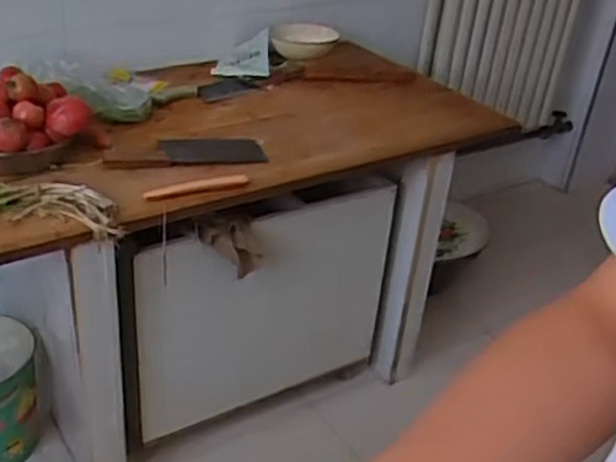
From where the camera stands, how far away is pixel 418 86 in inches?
72.52

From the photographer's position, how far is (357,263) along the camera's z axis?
1756 mm

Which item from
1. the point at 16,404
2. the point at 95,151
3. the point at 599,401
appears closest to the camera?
the point at 599,401

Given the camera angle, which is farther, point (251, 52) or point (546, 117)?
point (546, 117)

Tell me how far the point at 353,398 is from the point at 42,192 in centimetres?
100.5

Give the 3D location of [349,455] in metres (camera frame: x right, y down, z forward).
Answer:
(0.104, 0.561, 1.853)

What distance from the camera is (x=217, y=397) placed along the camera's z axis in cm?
172.8

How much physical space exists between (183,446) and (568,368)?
4.662 ft

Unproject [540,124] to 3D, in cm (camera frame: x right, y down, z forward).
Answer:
(85.5, -39.2, 276.9)

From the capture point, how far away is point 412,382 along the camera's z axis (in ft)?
6.43

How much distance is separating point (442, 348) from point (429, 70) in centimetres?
79.9

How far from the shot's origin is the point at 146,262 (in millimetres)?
1428

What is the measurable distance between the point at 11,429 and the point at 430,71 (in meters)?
1.46

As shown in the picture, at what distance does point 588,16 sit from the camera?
2.47 meters

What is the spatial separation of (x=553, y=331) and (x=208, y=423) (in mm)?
1416

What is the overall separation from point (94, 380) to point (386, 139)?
2.593 feet

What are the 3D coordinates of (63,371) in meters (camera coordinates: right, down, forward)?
(-0.573, 0.330, 1.703)

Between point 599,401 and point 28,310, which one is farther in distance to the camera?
point 28,310

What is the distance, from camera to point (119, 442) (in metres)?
1.56

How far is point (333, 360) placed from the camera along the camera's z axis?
186.1 cm

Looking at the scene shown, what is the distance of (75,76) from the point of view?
1.63 m

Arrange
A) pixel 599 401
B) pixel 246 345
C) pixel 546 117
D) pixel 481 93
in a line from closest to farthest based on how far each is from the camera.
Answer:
pixel 599 401
pixel 246 345
pixel 481 93
pixel 546 117

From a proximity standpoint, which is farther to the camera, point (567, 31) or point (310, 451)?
point (567, 31)
